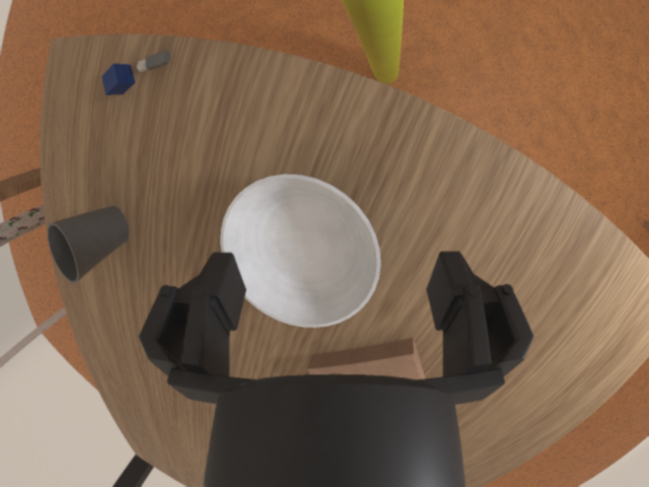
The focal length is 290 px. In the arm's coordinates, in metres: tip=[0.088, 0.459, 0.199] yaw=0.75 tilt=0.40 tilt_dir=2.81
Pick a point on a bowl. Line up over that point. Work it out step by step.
Bowl: at (302, 250)
Where the gripper would land: (366, 196)
Offset right in the picture ≈ -0.056 m
Offset up in the picture ≈ -0.052 m
Picture right, in the arm's axes = (cos(yaw), sin(yaw)) = (cos(0.75), sin(0.75)) = (0.732, 0.682)
Picture up, in the arm's axes = (-sin(yaw), cos(yaw)) = (-0.682, 0.732)
Move = offset right * picture right + offset up * picture up = -0.056 * (0.732, 0.682) + (-0.052) * (-0.682, 0.732) = (-0.006, -0.076) m
Target = tip + move = (0.088, 0.459) + (-0.006, -0.076) = (0.082, 0.383) m
Length of the move = sqrt((-0.006)^2 + (-0.076)^2) = 0.076 m
Lined up before moving (within 0.02 m)? 0.076 >= 0.02, so no
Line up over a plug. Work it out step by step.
Plug: at (154, 61)
Where the gripper would land: (366, 196)
Offset right in the picture ≈ -0.205 m
Offset up in the picture ≈ 0.146 m
Picture right, in the arm's axes = (cos(yaw), sin(yaw)) = (cos(0.75), sin(0.75)) = (0.732, 0.682)
Picture up, in the arm's axes = (-sin(yaw), cos(yaw)) = (-0.682, 0.732)
Move = offset right * picture right + offset up * picture up = -0.205 * (0.732, 0.682) + 0.146 * (-0.682, 0.732) = (-0.250, -0.033) m
Target = tip + move = (0.088, 0.459) + (-0.250, -0.033) = (-0.162, 0.426) m
Length of the move = sqrt((-0.250)^2 + (-0.033)^2) = 0.252 m
Lined up before moving (within 0.02 m)? 0.252 >= 0.02, so no
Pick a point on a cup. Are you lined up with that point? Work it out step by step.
Cup: at (86, 240)
Where the gripper would land: (366, 196)
Offset right in the picture ≈ -0.296 m
Offset up in the picture ≈ -0.032 m
Picture right, in the arm's axes = (cos(yaw), sin(yaw)) = (cos(0.75), sin(0.75)) = (0.732, 0.682)
Picture up, in the arm's axes = (-sin(yaw), cos(yaw)) = (-0.682, 0.732)
Move = offset right * picture right + offset up * picture up = -0.296 * (0.732, 0.682) + (-0.032) * (-0.682, 0.732) = (-0.195, -0.225) m
Target = tip + move = (0.088, 0.459) + (-0.195, -0.225) = (-0.107, 0.234) m
Length of the move = sqrt((-0.195)^2 + (-0.225)^2) = 0.298 m
Lined up (within 0.02 m)? 0.298 >= 0.02, so no
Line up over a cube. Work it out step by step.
Cube: at (118, 79)
Where the gripper would land: (366, 196)
Offset right in the picture ≈ -0.253 m
Offset up in the picture ≈ 0.138 m
Picture right, in the arm's axes = (cos(yaw), sin(yaw)) = (cos(0.75), sin(0.75)) = (0.732, 0.682)
Picture up, in the arm's axes = (-sin(yaw), cos(yaw)) = (-0.682, 0.732)
Move = offset right * picture right + offset up * picture up = -0.253 * (0.732, 0.682) + 0.138 * (-0.682, 0.732) = (-0.279, -0.072) m
Target = tip + move = (0.088, 0.459) + (-0.279, -0.072) = (-0.191, 0.387) m
Length of the move = sqrt((-0.279)^2 + (-0.072)^2) = 0.288 m
Lined up before moving (within 0.02 m)? 0.288 >= 0.02, so no
